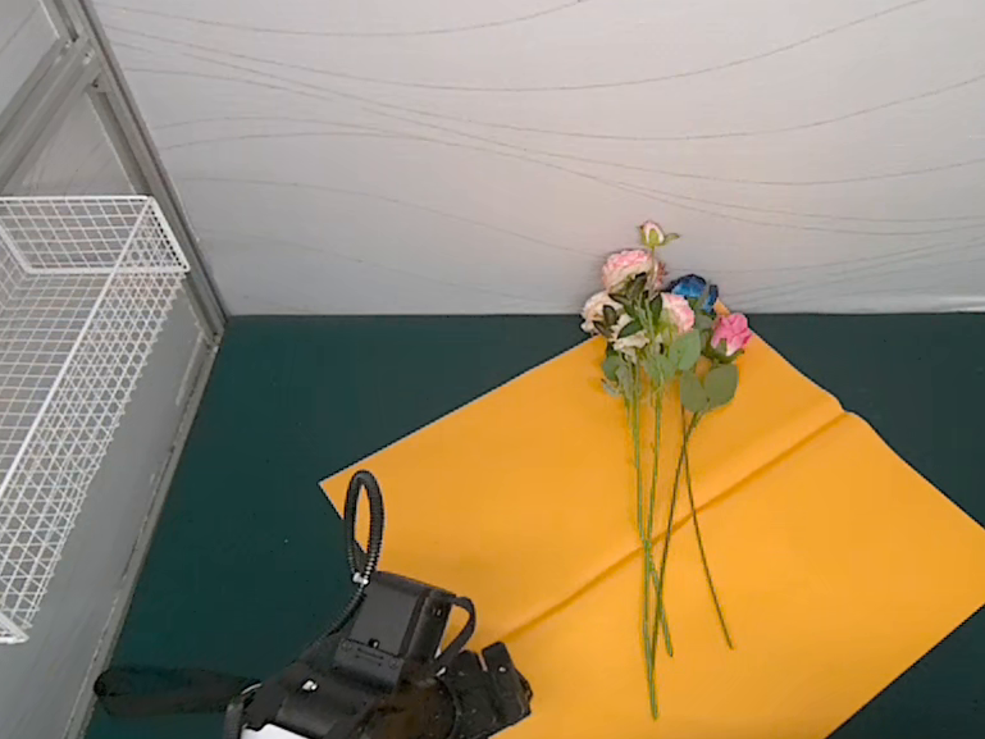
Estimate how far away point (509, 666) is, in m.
0.773
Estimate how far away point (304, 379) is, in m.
1.188
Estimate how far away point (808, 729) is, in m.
0.917
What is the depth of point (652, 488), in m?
1.035
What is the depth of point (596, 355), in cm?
120.0
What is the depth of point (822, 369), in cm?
120.6
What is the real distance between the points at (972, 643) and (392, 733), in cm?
61.1
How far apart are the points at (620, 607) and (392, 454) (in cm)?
33.5
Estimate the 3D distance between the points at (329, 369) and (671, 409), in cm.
44.3
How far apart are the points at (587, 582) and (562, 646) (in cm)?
7.9
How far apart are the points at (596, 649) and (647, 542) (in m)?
0.131
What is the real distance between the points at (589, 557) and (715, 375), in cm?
29.9
